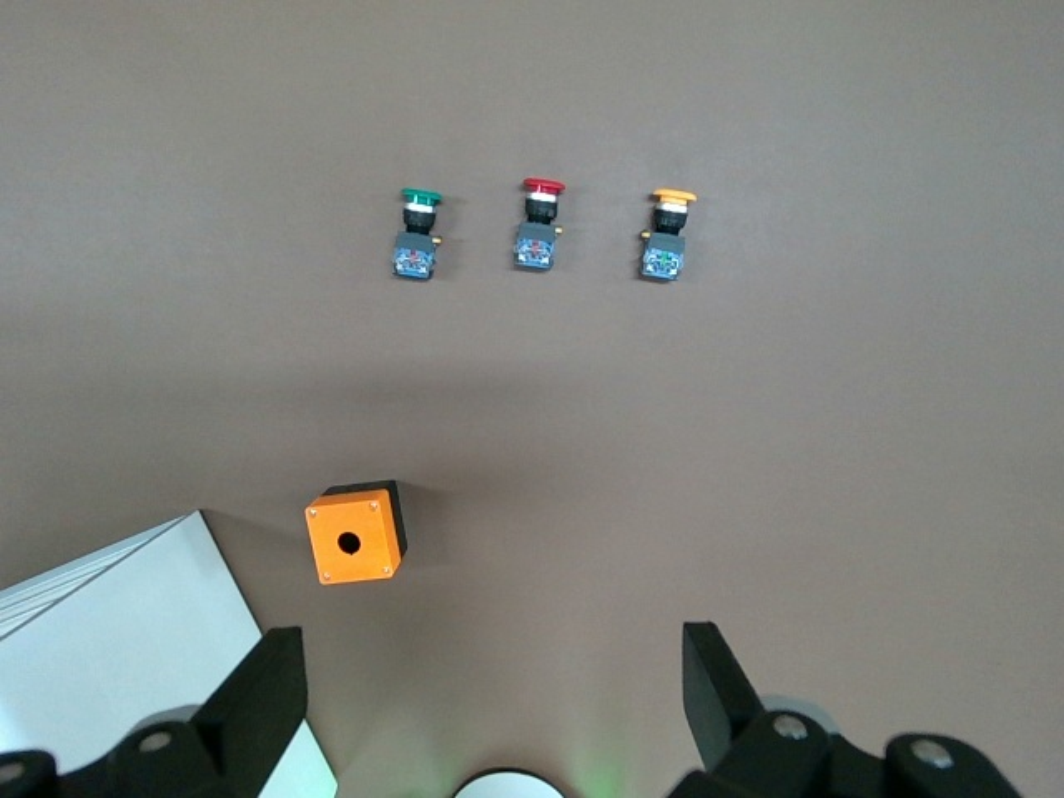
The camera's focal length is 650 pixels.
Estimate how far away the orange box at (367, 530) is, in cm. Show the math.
Physical span: about 8.6 cm
Opposite edges: (310, 537), (402, 527)
Apparent span = sqrt((402 - 310)^2 + (537 - 527)^2) = 93 px
Distance from the camera = focal length * physical span / apparent span = 650 * 8.6 / 93 = 60.1 cm
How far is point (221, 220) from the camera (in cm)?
60.7
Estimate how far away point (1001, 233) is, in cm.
57.9
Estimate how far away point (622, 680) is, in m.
0.683
